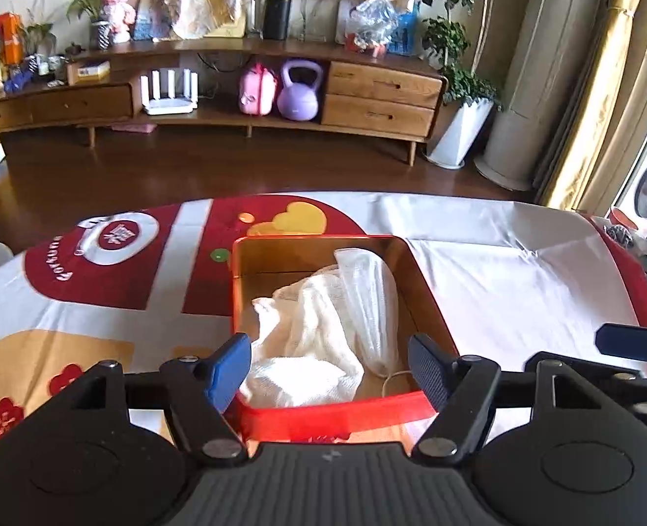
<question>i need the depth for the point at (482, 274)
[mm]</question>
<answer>The camera is 460mm from the point at (482, 274).</answer>
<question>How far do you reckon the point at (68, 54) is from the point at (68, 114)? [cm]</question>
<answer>It's about 31.8cm.</answer>
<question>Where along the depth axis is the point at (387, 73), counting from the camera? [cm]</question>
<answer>Close to 137.4cm.</answer>
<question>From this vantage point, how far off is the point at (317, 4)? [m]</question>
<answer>The point at (317, 4) sits about 1.436m away.</answer>
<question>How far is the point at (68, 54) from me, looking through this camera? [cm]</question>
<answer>Approximately 122.6cm.</answer>
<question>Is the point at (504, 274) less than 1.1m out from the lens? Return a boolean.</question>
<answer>true</answer>
